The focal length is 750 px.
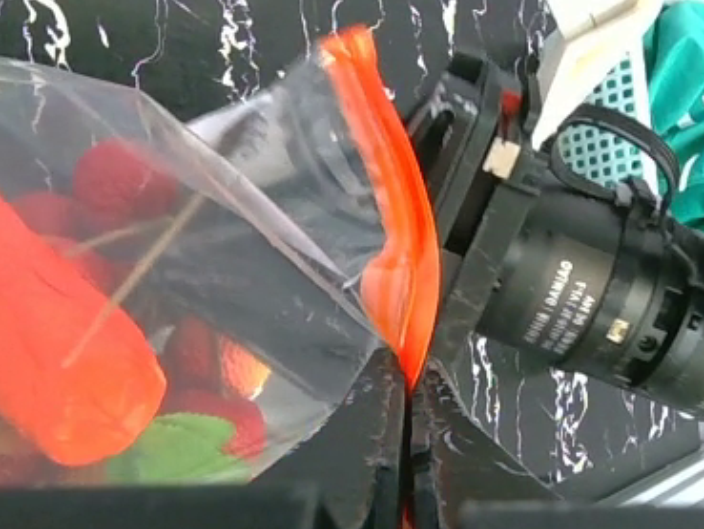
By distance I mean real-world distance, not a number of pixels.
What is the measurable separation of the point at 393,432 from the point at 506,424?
0.46 metres

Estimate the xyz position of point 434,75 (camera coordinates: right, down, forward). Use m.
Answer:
(0.058, -0.132, 0.519)

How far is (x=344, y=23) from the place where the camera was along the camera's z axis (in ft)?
1.52

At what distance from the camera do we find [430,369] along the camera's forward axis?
0.429 feet

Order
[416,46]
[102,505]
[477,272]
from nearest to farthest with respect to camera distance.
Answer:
[102,505], [477,272], [416,46]

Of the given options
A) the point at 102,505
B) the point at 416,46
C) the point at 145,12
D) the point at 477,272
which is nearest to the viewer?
the point at 102,505

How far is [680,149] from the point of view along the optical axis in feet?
1.85

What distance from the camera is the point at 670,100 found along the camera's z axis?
562mm

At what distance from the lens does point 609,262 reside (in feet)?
0.68

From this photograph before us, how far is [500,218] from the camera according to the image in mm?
192

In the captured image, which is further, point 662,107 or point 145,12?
point 662,107

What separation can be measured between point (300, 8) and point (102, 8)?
12.2cm

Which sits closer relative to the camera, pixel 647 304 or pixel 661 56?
pixel 647 304

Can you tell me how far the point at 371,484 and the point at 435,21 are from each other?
48.9cm

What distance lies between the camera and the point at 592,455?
61.9 cm

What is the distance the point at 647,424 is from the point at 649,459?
40 mm

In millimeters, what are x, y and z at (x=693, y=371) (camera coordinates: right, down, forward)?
(99, 31, 208)

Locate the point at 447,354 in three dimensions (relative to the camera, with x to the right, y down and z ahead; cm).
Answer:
(2.7, 2.6, 21.0)

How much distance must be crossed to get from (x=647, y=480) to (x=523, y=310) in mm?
576

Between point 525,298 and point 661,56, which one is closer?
point 525,298

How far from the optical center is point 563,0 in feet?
0.60

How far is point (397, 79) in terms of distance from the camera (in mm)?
492

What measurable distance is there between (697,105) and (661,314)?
45.8 centimetres
